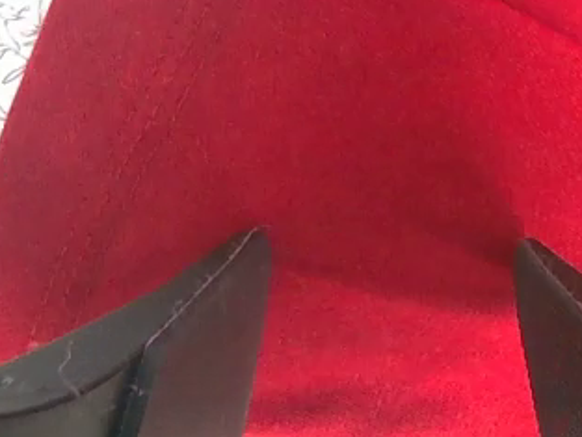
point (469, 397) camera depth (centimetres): 17
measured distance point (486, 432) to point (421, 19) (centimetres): 10
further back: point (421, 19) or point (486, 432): point (486, 432)
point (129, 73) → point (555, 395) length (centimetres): 9
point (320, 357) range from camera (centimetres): 17
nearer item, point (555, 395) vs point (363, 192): point (555, 395)
